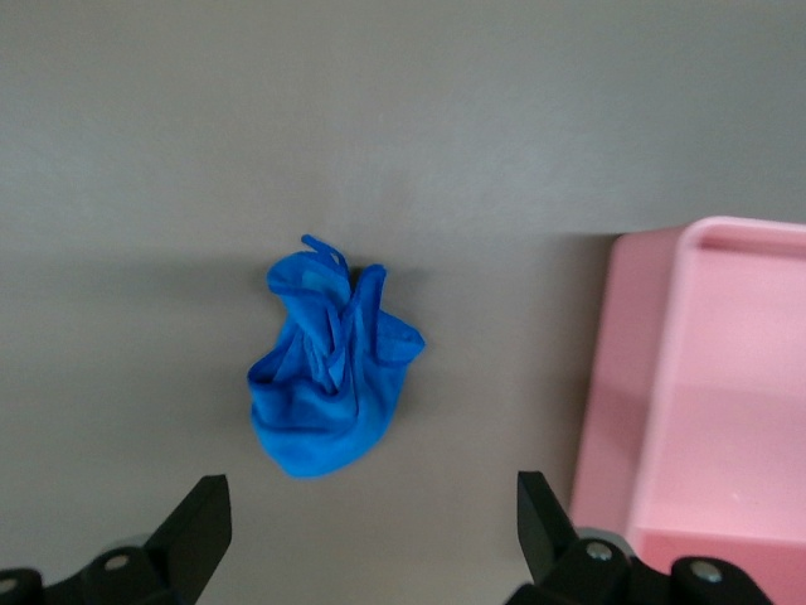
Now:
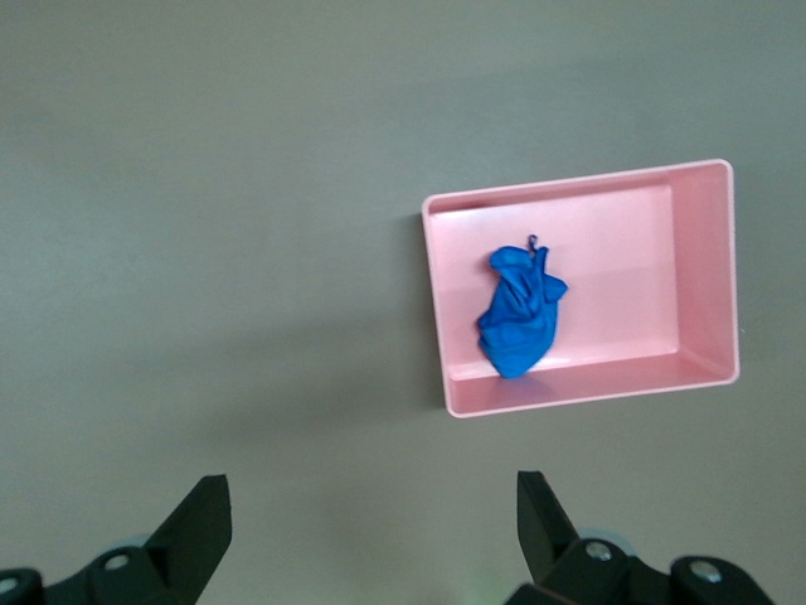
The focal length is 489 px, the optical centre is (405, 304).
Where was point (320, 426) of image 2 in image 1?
[336, 551]
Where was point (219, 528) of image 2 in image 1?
on the gripper
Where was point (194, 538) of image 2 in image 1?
on the gripper
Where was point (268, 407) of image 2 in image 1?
[256, 504]
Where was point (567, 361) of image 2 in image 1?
[768, 530]
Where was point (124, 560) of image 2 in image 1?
on the gripper
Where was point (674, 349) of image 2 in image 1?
out of view
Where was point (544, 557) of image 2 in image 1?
on the gripper
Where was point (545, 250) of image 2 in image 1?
out of view
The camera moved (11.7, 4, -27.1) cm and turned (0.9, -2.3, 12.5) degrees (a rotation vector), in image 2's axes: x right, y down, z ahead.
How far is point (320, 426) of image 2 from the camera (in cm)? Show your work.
In image 1: (336, 551)
Lens distortion: small
With the camera's turn undone = (336, 551) rotated by (-0.9, 2.3, -12.5) degrees = (411, 567)
Disparity in y = 567 - 426 = 141 px
Pixels from centre = 567 - 304 = 263 px
Depth = (focal length · move down - pixels from centre · move ahead) / disparity = (489 · 4 - 263 · (-27.1)) / 141 = (1956 - (-7127.3)) / 141 = 9083.3 / 141 = 64.4 cm
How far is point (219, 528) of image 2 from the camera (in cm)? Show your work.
In image 1: it moves with the camera, so can't triangulate
Depth by eye ≈ 14.2 cm
